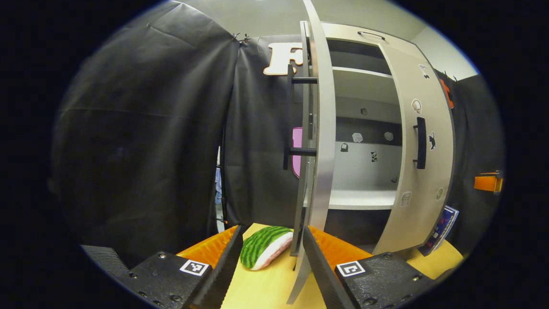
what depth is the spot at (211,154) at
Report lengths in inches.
Around 27.5in.
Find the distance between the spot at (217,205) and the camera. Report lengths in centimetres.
Its depth is about 81.1cm.
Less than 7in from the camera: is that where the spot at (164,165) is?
no
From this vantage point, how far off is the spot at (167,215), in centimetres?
Somewhere near 44.9cm.
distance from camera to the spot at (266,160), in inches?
Approximately 31.1in.
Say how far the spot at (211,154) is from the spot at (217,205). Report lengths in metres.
Around 0.361m.
